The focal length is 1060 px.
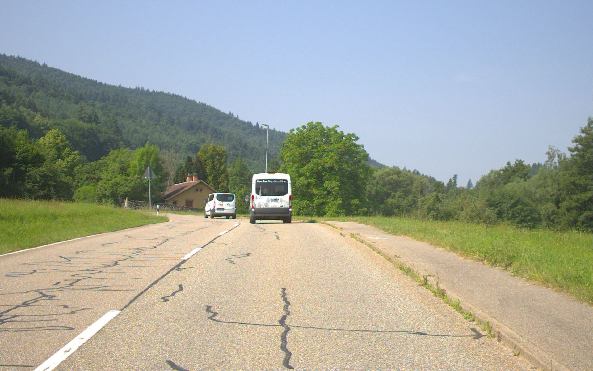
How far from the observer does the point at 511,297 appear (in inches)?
499

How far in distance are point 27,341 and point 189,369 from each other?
1.97m

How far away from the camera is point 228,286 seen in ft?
47.7

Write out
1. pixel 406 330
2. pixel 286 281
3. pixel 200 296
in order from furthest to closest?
pixel 286 281, pixel 200 296, pixel 406 330

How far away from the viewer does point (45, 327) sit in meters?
10.3

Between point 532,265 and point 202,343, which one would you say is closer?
point 202,343

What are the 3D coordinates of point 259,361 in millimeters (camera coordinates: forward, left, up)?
(8488, 277, -1431)

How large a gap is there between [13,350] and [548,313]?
18.2 feet

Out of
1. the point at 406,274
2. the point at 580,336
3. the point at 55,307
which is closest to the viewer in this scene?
the point at 580,336

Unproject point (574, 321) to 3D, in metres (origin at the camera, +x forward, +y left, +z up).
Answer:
(10.60, -2.80, -1.39)

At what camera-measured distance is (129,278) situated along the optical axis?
15699 millimetres

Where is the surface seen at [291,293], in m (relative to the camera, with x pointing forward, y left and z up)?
(13.63, 0.05, -1.43)

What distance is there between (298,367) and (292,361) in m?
0.35

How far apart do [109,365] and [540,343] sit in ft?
11.9

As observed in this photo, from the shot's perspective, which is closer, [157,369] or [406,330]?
[157,369]

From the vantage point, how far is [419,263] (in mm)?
17622

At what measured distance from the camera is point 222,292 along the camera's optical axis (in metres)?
13.7

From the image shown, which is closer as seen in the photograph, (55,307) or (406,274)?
(55,307)

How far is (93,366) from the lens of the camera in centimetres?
824

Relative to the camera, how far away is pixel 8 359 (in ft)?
28.3

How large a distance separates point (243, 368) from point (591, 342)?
3.09 m

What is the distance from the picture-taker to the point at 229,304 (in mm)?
12402

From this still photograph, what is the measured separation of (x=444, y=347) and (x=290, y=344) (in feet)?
4.53
